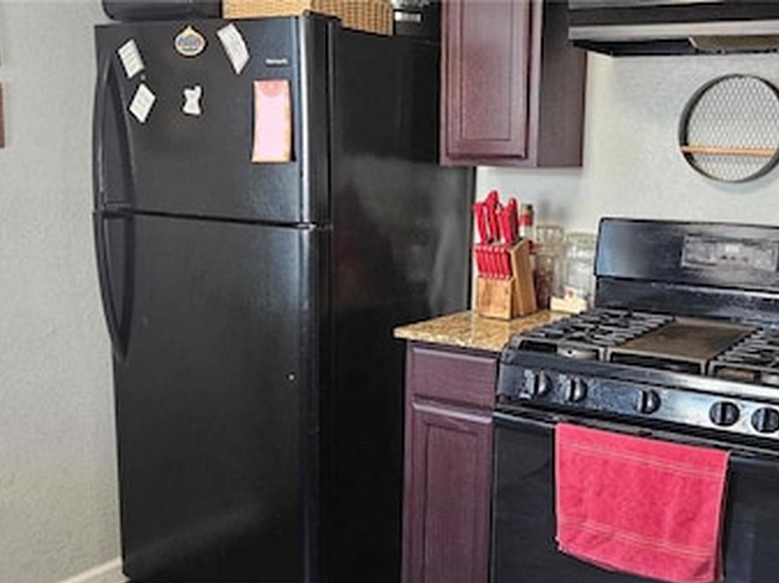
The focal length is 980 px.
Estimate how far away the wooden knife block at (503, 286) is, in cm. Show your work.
Opposite edges: (501, 244), (501, 319)
Actual span ≈ 20.6 cm
Span in the image = 319 - 244 = 75 px
Distance from the camera = focal length · actual span / span in the image = 980 · 20.6 / 75 = 269.2 cm
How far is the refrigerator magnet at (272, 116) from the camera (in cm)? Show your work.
Opposite edges: (273, 79), (271, 163)
Actual span ≈ 20.5 cm
Span in the image = √((273 - 271)² + (163 - 79)²) = 84 px
Distance from the camera = focal length · actual span / span in the image = 980 · 20.5 / 84 = 239.2 cm
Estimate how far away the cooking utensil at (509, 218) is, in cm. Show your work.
Opposite edges: (509, 198), (511, 245)
Actual span ≈ 13.1 cm
Span in the image = √((511 - 509)² + (245 - 198)²) = 47 px
Distance from the camera = focal length · actual span / span in the image = 980 · 13.1 / 47 = 273.1 cm
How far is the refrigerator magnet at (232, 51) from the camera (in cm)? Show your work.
Opposite edges: (222, 27), (243, 70)
Actual span ≈ 11.8 cm
Span in the image = √((243 - 222)² + (70 - 27)²) = 48 px
Distance from the camera = focal length · actual span / span in the image = 980 · 11.8 / 48 = 240.9 cm
